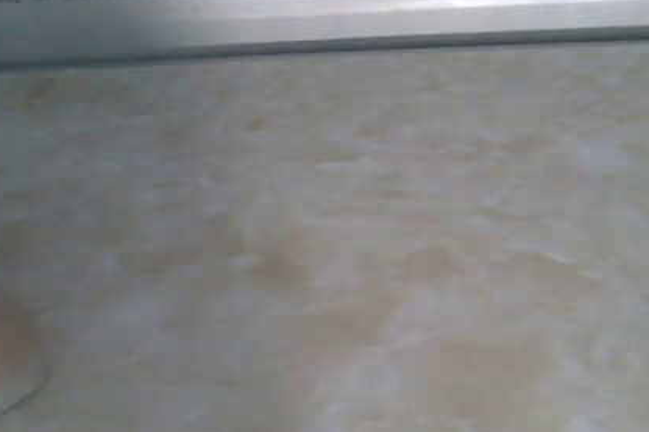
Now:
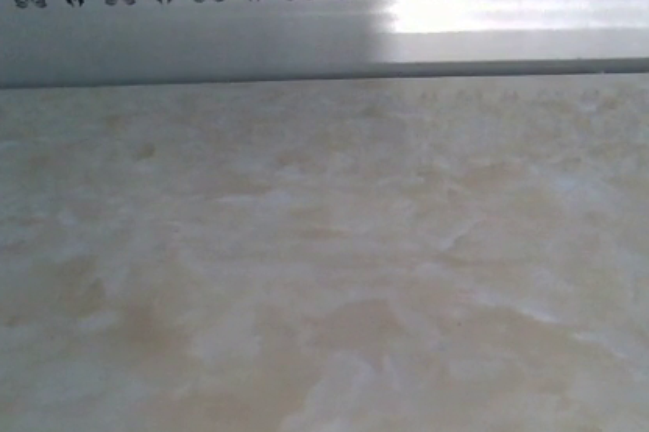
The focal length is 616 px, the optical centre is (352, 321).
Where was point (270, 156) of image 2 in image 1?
[354, 128]
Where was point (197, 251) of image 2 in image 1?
[307, 208]
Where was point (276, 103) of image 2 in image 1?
[355, 78]
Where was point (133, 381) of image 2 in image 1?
[275, 303]
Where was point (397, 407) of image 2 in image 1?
[457, 322]
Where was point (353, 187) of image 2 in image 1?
[421, 155]
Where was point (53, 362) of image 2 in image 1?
[219, 290]
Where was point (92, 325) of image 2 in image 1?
[240, 264]
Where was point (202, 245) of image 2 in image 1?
[310, 203]
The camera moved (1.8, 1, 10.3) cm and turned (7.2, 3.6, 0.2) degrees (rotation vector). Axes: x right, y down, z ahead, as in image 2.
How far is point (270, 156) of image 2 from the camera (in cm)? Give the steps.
Match in image 1: (354, 128)
Lens distortion: small
With the camera's turn undone = (354, 128) rotated by (-7.2, -3.6, -0.2) degrees = (315, 210)
Disparity in y = 210 - 156 = 54 px
Pixels from centre = 210 - 321 = -111 px
Depth = (focal length * move down - pixels from centre * move ahead) / disparity = (616 * 1 - (-111) * 10.3) / 54 = (616 - (-1143.3)) / 54 = 1759.3 / 54 = 32.6 cm
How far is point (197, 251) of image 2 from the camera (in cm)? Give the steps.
Match in image 1: (307, 208)
Lens distortion: small
With the camera's turn undone = (307, 208) rotated by (-7.2, -3.6, -0.2) degrees = (269, 286)
Disparity in x = 269 - 197 = 72 px
Pixels from centre = 269 - 352 = -83 px
Depth = (focal length * move right - pixels from centre * move ahead) / disparity = (616 * 1.8 - (-83) * 10.3) / 72 = (1108.8 - (-854.9)) / 72 = 1963.7 / 72 = 27.3 cm
